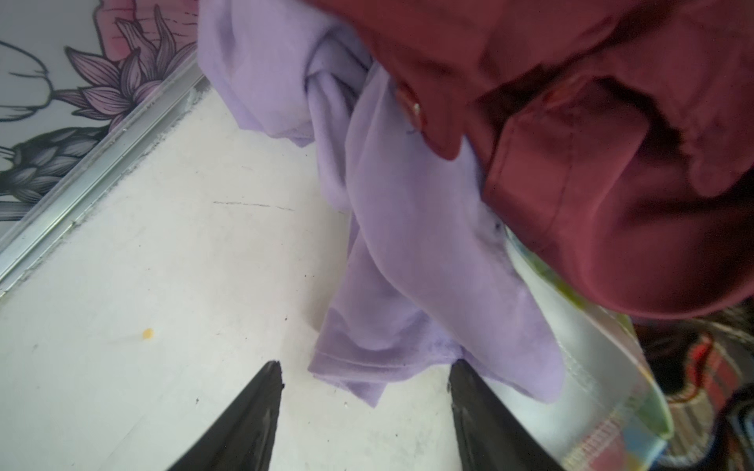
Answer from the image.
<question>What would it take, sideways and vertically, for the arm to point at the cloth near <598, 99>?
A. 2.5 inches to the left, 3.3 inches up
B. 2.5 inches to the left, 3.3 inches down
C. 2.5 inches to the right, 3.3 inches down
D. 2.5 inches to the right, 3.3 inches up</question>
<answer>D.</answer>
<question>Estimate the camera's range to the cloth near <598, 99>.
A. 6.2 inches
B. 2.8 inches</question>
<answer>B.</answer>
